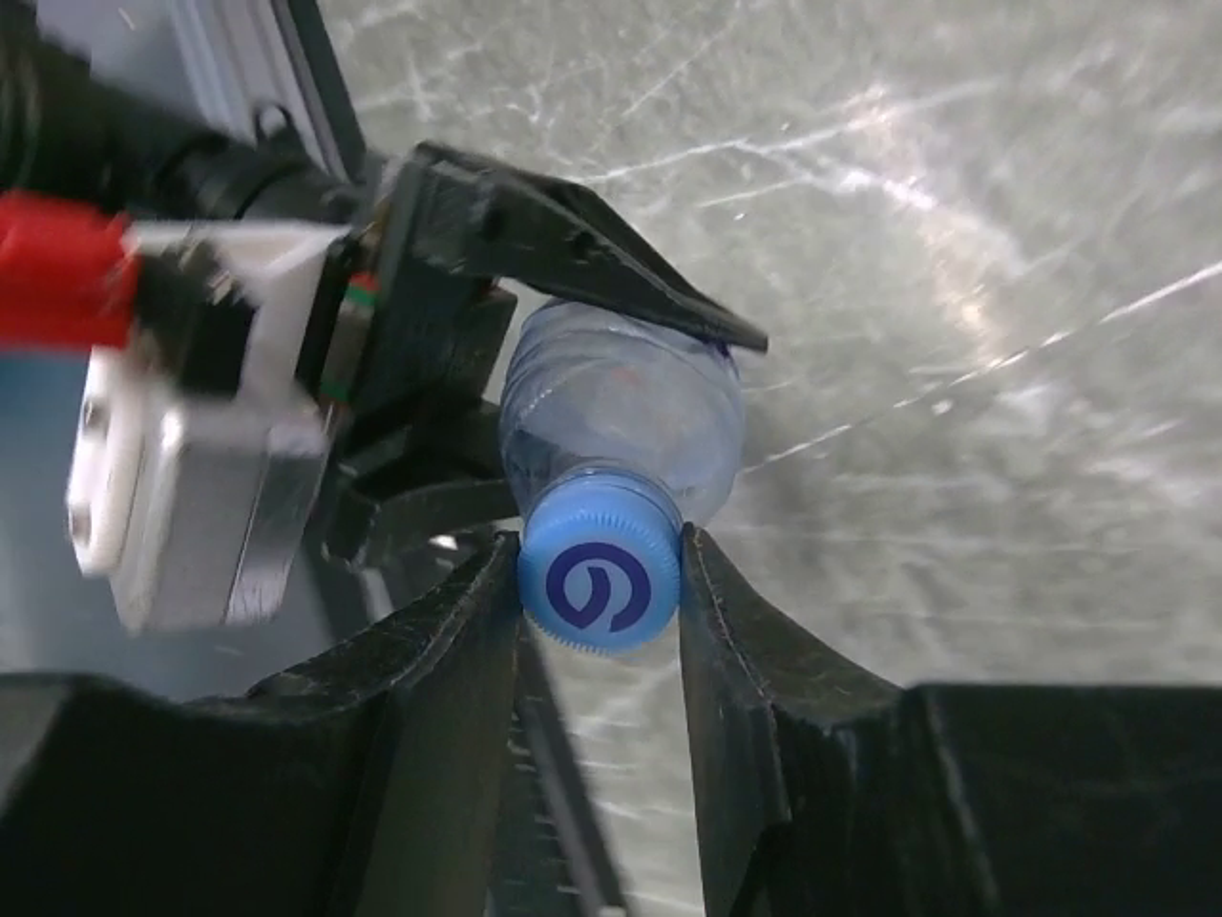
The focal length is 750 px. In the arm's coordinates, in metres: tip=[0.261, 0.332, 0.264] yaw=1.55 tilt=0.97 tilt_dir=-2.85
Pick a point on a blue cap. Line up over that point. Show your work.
Blue cap: pixel (602, 585)
Where the gripper would land: (598, 547)
Error right in the image ≈ 0.006 m
Error up in the image ≈ -0.006 m
Image right, in the arm's axes = (cos(yaw), sin(yaw)) = (cos(1.55), sin(1.55)) = (0.021, 1.000)
Image up, in the arm's axes = (-sin(yaw), cos(yaw)) = (-1.000, 0.021)
Move = error right * image right + error up * image up = 0.006 * (0.021, 1.000) + (-0.006) * (-1.000, 0.021) = (0.006, 0.006) m
New position = tip + move = (0.261, 0.332) + (0.006, 0.006) = (0.267, 0.338) m
Distance to move = sqrt(0.006^2 + 0.006^2) = 0.008 m
Already lined up (within 0.02 m)? 0.008 < 0.02, so yes
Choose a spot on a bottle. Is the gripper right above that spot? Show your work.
Bottle: pixel (621, 411)
Where the gripper would land: (598, 547)
Error right in the image ≈ -0.008 m (measured in the arm's xy plane; from this camera angle, the point appears right of the landing spot)
Error up in the image ≈ 0.029 m
Image right, in the arm's axes = (cos(yaw), sin(yaw)) = (cos(1.55), sin(1.55)) = (0.021, 1.000)
Image up, in the arm's axes = (-sin(yaw), cos(yaw)) = (-1.000, 0.021)
Move = error right * image right + error up * image up = -0.008 * (0.021, 1.000) + 0.029 * (-1.000, 0.021) = (-0.029, -0.007) m
New position = tip + move = (0.261, 0.332) + (-0.029, -0.007) = (0.232, 0.325) m
Distance to move = sqrt((-0.029)^2 + (-0.007)^2) = 0.030 m
Lined up (within 0.02 m)? 0.030 >= 0.02, so no
